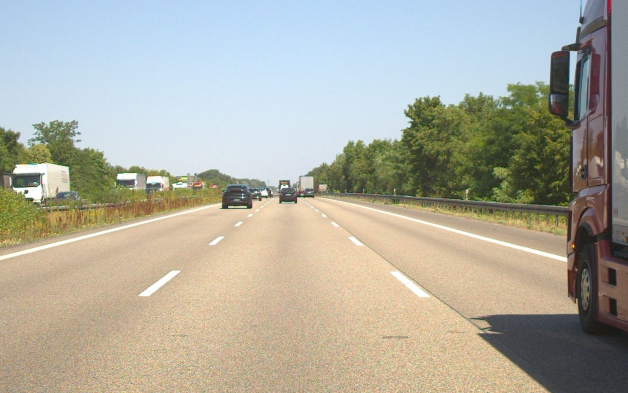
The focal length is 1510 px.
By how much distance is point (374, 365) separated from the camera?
12.2 m

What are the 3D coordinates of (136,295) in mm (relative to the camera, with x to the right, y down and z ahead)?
(-2300, 1267, 19429)

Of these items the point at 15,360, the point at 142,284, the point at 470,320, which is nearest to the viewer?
the point at 15,360

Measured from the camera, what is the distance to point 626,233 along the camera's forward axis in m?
13.7

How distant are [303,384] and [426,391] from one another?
94cm

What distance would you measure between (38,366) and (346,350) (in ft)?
9.35

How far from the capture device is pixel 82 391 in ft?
34.8

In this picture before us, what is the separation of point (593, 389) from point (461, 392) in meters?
0.98

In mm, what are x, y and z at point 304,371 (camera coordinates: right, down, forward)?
(-76, 1354, 11736)

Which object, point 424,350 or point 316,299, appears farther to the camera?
point 316,299

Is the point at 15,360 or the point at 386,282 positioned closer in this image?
the point at 15,360

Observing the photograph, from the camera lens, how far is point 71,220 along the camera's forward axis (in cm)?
4588

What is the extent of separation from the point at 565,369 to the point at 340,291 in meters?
8.39

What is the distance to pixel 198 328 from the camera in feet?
50.0

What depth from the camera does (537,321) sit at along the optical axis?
641 inches

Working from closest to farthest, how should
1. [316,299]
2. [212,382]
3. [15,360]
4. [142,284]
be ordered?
[212,382] → [15,360] → [316,299] → [142,284]

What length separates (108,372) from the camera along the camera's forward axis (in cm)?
1166

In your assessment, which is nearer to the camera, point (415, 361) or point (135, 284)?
point (415, 361)

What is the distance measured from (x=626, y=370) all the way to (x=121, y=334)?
198 inches

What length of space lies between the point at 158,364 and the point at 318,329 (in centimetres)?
328

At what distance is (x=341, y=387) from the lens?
10.9 m

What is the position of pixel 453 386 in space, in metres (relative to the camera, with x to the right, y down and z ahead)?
(1.03, 1.39, 11.11)

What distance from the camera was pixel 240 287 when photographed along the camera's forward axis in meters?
20.8
